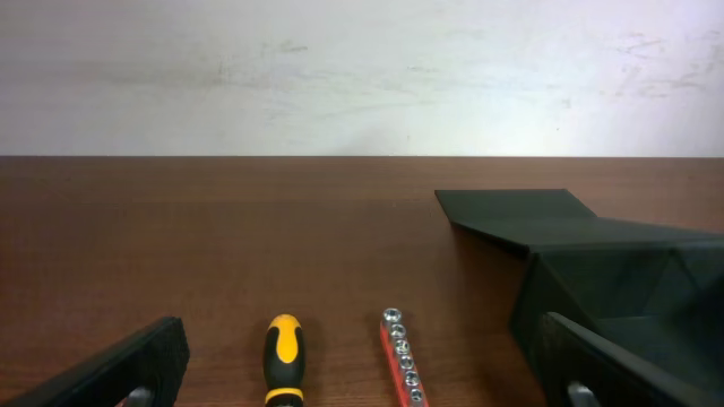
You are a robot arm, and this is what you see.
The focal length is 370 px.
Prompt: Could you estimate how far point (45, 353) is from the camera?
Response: 0.275 meters.

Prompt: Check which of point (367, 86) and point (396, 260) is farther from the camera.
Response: Point (367, 86).

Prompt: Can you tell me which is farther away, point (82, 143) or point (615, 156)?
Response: Point (615, 156).

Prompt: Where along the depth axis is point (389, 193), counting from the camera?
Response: 0.518 meters.

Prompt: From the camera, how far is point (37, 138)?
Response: 0.551 meters.

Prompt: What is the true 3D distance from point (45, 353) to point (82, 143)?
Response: 0.404 meters.

